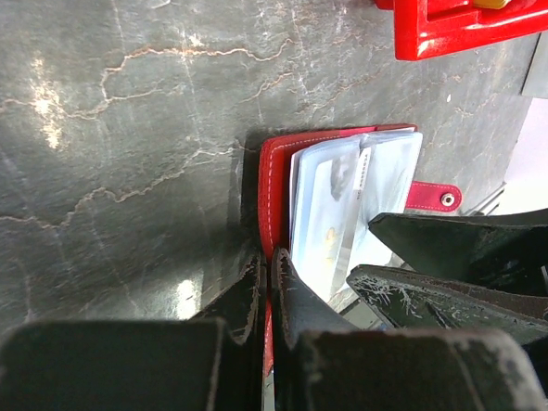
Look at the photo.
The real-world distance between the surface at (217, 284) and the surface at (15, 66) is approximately 10 cm.
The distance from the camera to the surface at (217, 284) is 15 cm.
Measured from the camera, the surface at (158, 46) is 10 cm away.
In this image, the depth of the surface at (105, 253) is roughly 10 cm.
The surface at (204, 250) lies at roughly 13 cm from the camera.
